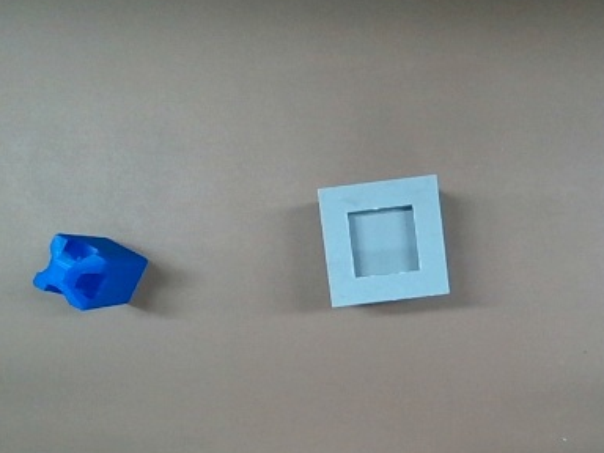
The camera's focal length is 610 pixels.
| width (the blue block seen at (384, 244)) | 89 mm |
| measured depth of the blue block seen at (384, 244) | 470 mm |
